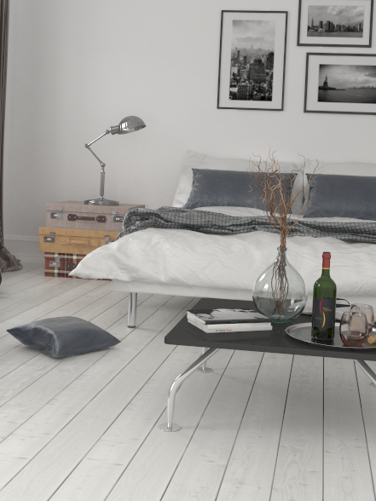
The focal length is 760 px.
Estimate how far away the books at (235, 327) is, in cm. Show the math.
Opposite edges: (190, 323), (271, 325)
Physical size ≈ 30.2 cm
Size in pixels = √((271 − 190)² + (325 − 323)²) = 81 px
Distance = focal length × physical size / size in pixels = 760 × 30.2 / 81 = 283.4 cm
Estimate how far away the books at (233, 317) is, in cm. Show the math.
Opposite edges: (188, 317), (261, 314)
Physical size ≈ 27.0 cm
Size in pixels = √((261 − 188)² + (317 − 314)²) = 73 px
Distance = focal length × physical size / size in pixels = 760 × 27.0 / 73 = 281.1 cm
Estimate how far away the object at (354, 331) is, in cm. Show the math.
Opposite edges: (356, 312), (356, 347)
Physical size ≈ 12.0 cm
Size in pixels = 347 − 312 = 35 px
Distance = focal length × physical size / size in pixels = 760 × 12.0 / 35 = 260.6 cm
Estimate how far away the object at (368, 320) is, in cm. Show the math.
Opposite edges: (366, 304), (366, 337)
Physical size ≈ 12.1 cm
Size in pixels = 337 − 304 = 33 px
Distance = focal length × physical size / size in pixels = 760 × 12.1 / 33 = 278.7 cm
